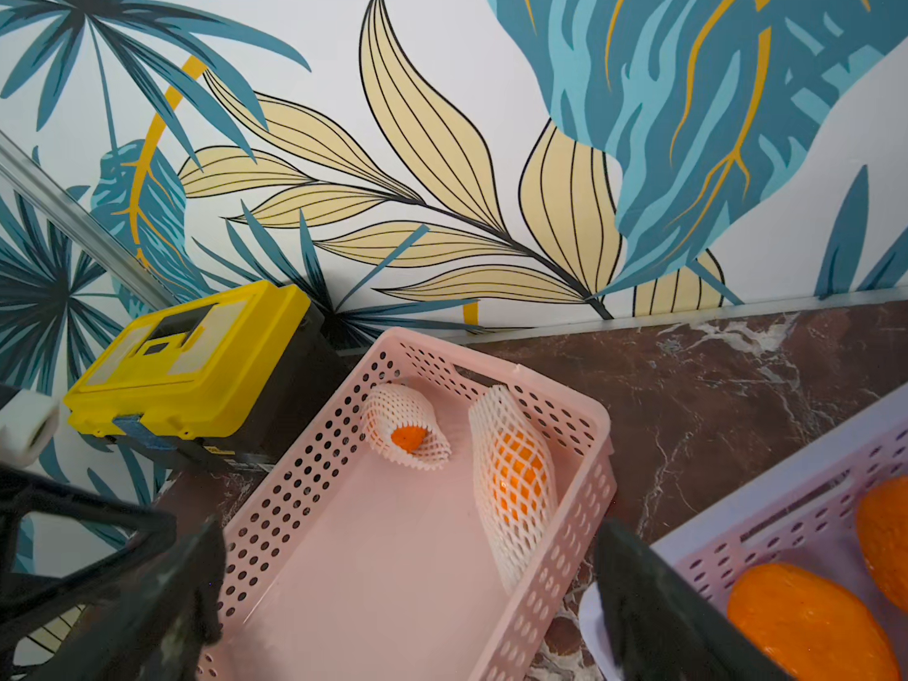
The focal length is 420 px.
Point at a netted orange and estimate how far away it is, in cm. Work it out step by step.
Position in the image: (516, 479)
Edges: (475, 491), (555, 483)
Apparent size = √((555 − 475)² + (491 − 483)²) = 80 px
Real size ≈ 5.9 cm
Depth = focal length × real size ÷ apparent size = 420 × 5.9 ÷ 80 = 31.0 cm
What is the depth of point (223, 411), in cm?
38.5
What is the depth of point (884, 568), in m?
0.20
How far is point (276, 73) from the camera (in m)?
0.39
